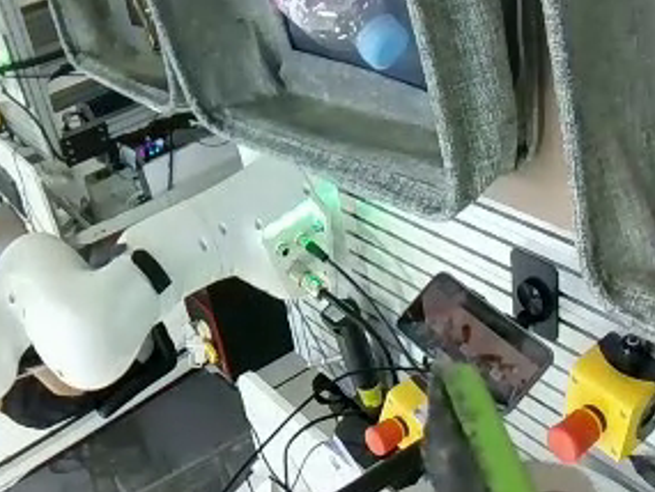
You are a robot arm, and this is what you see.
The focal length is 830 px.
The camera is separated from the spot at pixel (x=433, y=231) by 2.9 feet.
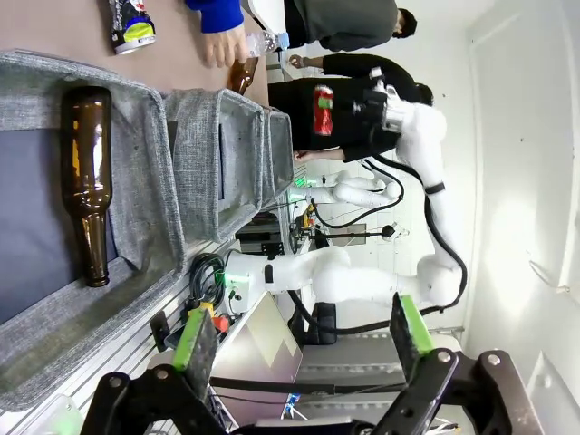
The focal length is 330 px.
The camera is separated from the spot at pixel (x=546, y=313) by 6.7 feet.
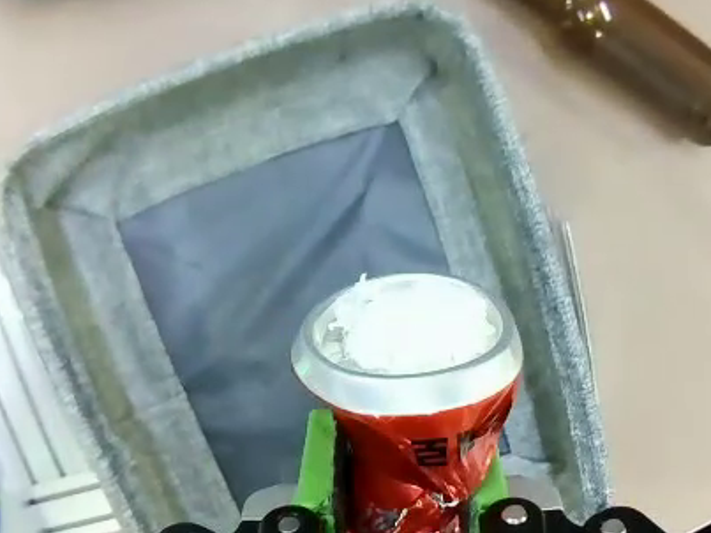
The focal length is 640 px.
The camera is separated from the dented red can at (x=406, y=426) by 0.4 feet.
